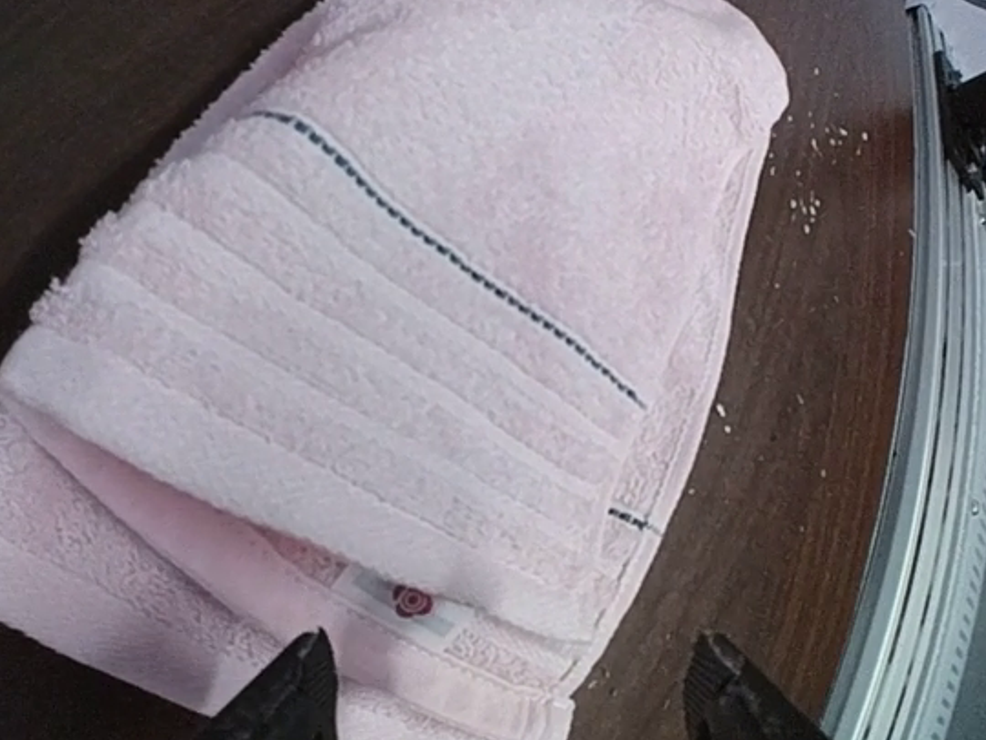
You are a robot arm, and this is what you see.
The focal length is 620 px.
Input: What is the depth gap between the gripper fingertips and the small label, along the approach direction only? [cm] Digits only.
Output: 3.0
Input: Is the pink towel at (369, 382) right of the gripper or left of it?
Output: left
Input: If I wanted my jaws lined up with the small label, how far would I slide sideways? [cm]
Output: left: 1.9
Input: Teleop check — nudging the hand 3.5 cm forward, would it still be short of the pink towel? Write 1 for yes and 0 for no.
Output: 1
